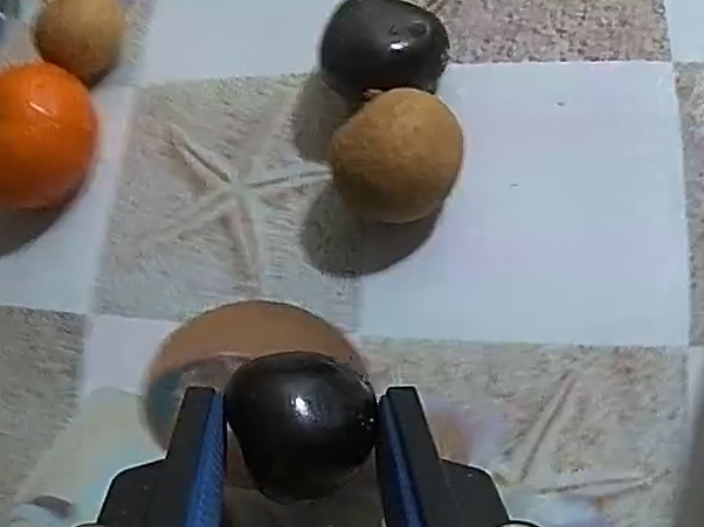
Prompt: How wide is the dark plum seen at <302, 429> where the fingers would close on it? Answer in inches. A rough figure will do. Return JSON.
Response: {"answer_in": 1}

